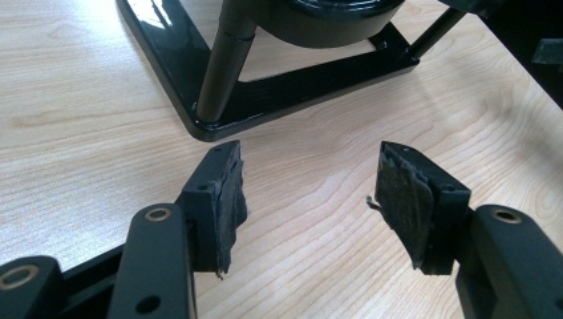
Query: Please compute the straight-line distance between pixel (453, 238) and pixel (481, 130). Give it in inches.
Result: 12.3
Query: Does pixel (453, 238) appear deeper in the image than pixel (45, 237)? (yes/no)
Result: no
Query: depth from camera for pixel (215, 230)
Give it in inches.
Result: 2.9
